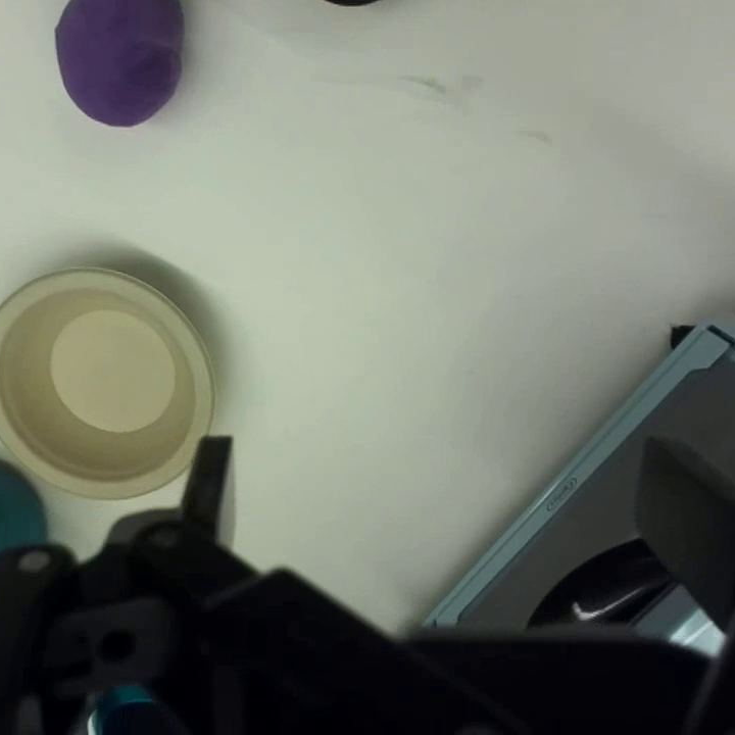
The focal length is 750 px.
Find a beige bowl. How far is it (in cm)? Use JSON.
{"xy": [94, 360], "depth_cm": 51.6}
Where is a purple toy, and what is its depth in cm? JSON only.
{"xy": [116, 34], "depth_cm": 39.3}
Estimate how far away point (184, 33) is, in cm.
44.4
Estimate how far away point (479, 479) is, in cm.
51.1
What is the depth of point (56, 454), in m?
0.510
